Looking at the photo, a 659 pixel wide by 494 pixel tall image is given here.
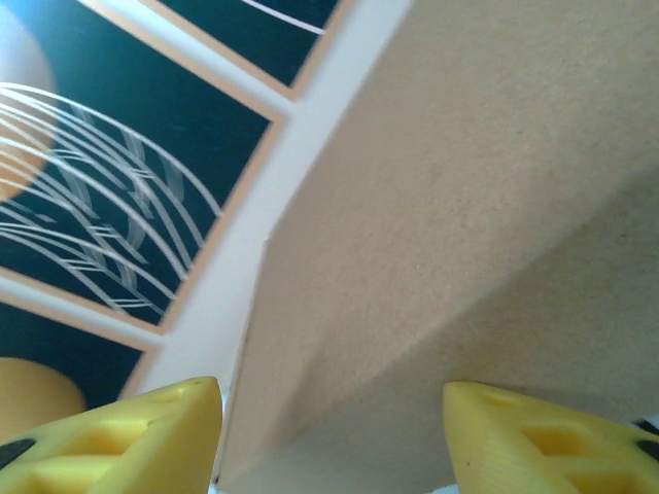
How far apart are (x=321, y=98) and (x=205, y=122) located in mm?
140

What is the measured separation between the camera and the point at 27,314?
1.630ft

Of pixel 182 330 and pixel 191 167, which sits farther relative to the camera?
pixel 182 330

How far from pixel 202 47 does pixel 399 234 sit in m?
0.424

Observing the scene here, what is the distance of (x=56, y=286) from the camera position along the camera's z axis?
0.494 metres

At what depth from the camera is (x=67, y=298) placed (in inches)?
19.74

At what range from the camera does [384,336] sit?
0.326ft

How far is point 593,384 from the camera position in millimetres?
84

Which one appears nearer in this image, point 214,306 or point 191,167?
point 191,167

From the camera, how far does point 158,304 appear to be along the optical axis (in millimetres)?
529

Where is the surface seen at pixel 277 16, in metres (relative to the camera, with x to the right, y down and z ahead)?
(-0.056, -0.258, 0.449)

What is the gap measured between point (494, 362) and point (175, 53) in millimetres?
472

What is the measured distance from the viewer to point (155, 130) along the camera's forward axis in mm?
461

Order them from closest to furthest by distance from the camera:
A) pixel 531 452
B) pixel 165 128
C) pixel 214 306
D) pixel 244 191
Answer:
pixel 531 452 → pixel 165 128 → pixel 244 191 → pixel 214 306

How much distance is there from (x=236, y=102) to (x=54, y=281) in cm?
31.0

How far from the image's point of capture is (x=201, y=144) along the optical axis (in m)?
0.477

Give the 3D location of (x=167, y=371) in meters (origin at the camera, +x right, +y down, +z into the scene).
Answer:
(-0.223, 0.169, 0.563)
